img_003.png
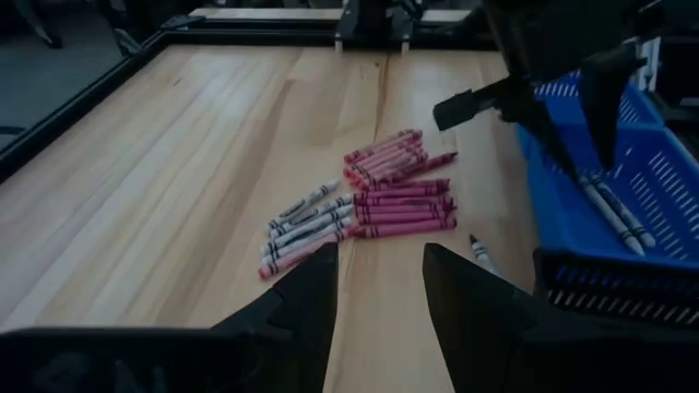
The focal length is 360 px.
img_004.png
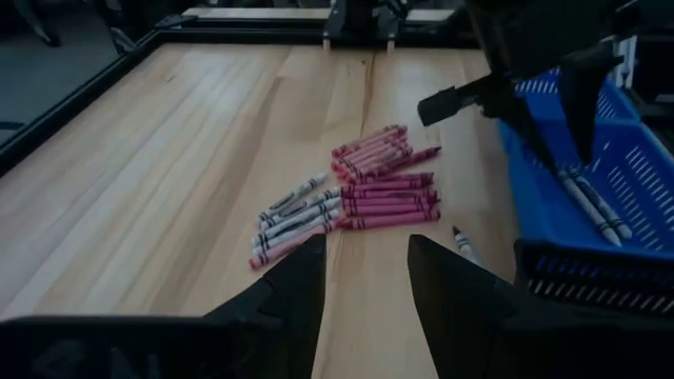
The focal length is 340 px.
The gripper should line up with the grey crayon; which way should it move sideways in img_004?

right

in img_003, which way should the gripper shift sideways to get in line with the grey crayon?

right

